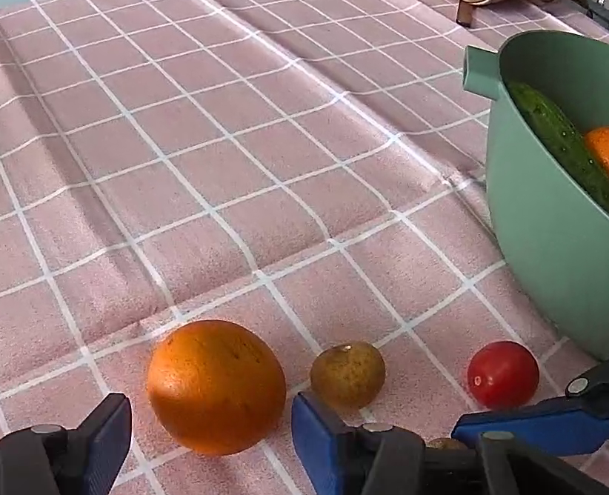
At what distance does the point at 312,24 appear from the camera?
1.278 feet

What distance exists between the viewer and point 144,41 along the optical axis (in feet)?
1.126

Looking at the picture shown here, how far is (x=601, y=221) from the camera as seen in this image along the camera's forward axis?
0.162 metres

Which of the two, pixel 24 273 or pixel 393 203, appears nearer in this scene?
pixel 24 273

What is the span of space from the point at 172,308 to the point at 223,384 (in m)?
0.061

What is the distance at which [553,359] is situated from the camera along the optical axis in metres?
0.217

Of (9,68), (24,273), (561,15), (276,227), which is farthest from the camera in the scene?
(561,15)

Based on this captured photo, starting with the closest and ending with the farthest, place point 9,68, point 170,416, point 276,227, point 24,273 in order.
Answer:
point 170,416, point 24,273, point 276,227, point 9,68

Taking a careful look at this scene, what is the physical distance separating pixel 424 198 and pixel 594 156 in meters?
0.087

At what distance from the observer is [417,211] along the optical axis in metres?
0.260

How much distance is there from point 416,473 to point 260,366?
3.14 inches

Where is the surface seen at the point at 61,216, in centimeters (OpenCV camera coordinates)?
(-10.6, -1.4, 22.7)

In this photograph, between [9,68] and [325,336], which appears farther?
[9,68]

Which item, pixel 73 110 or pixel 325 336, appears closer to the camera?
pixel 325 336

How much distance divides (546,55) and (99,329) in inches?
10.09

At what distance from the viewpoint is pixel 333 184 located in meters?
0.266

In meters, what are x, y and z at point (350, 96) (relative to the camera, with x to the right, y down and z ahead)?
(0.029, -0.088, 0.316)

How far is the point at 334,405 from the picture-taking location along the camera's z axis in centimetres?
17.8

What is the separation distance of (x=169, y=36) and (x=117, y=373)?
0.254 meters

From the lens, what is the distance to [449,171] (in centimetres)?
28.3

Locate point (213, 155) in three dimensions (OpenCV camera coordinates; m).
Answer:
(-0.045, -0.046, 0.271)

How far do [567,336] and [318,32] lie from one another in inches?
10.70

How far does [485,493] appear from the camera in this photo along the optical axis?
0.261 feet
